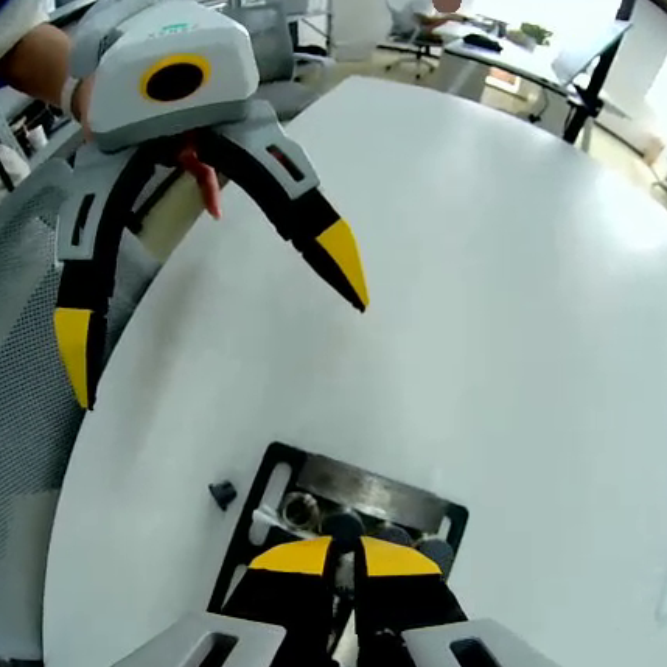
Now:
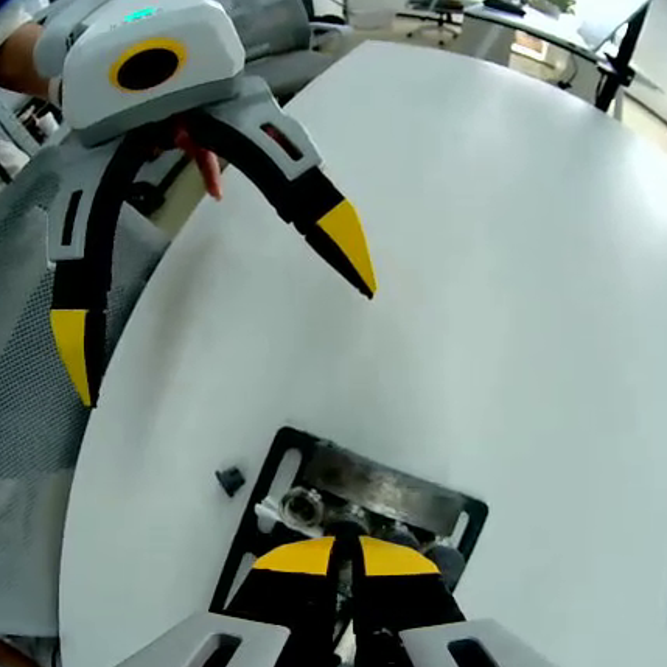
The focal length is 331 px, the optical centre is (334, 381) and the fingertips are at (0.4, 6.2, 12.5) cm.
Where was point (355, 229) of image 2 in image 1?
[350, 246]
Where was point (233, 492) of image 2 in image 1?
[226, 505]
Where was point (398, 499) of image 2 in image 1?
[387, 501]
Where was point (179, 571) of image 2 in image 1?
[170, 584]
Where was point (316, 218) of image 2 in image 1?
[315, 235]
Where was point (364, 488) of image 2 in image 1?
[355, 492]
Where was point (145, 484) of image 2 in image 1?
[136, 495]
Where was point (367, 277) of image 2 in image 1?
[361, 291]
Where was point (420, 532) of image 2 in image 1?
[410, 530]
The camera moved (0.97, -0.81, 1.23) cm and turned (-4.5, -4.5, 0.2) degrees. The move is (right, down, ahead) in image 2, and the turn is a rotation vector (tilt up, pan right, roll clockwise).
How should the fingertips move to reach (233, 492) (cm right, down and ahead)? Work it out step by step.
In image 1: (226, 505)
Lens distortion: too large to triangulate
Depth ≈ 19.0 cm
Right of the camera ≈ -6.3 cm
Down from the camera ≈ 6.9 cm
From the fingertips = (right, down, depth) - fingertips = (-6.3, 6.9, 19.0) - (0.4, 6.2, 12.5) = (-6.7, 0.7, 6.5) cm
Between the fingers? no
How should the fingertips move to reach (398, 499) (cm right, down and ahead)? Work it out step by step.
In image 1: (387, 501)
Lens distortion: small
Corrected for the turn = (387, 501) rotated by (4.5, 4.5, -0.2) degrees = (413, 474)
Disparity in y = 474 - 499 = -25 px
Pixels from centre = 474 - 381 = 93 px
Depth = (focal length · move down - pixels from centre · move ahead) / disparity = (331 · (-0.81) - 93 · 1.23) / (-25) = (-268.11 - 114.39) / (-25) = -382.5 / (-25) = 15.3 cm
Right of the camera ≈ 3.1 cm
Down from the camera ≈ 5.8 cm
From the fingertips = (right, down, depth) - fingertips = (3.1, 5.8, 15.3) - (0.4, 6.2, 12.5) = (2.7, -0.4, 2.8) cm
Between the fingers? no
